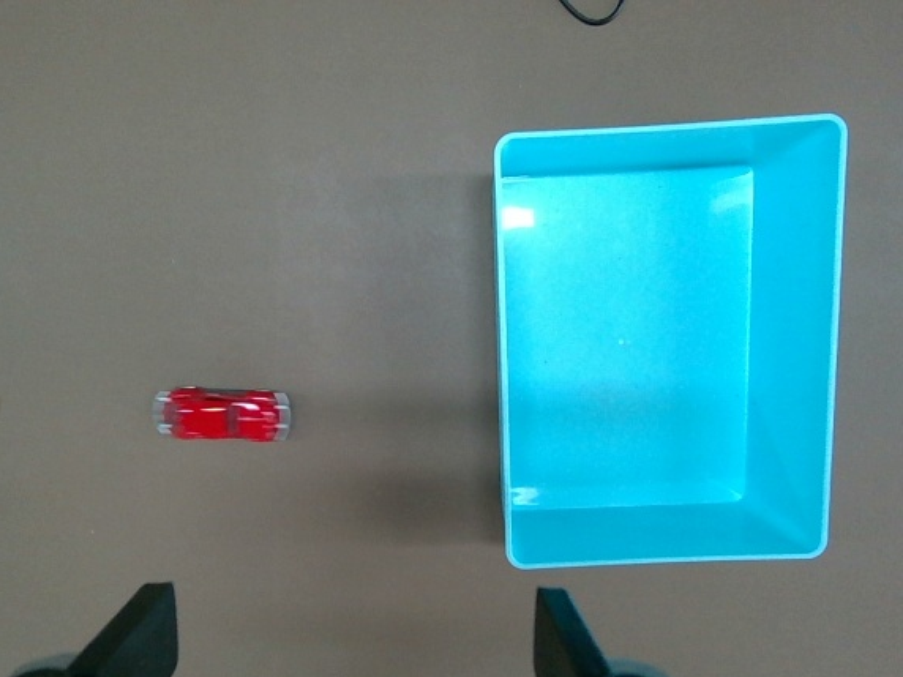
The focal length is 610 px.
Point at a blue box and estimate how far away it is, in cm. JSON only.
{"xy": [670, 253], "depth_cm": 52.4}
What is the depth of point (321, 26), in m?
0.514
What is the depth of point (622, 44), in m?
0.506
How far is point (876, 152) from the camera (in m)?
0.508
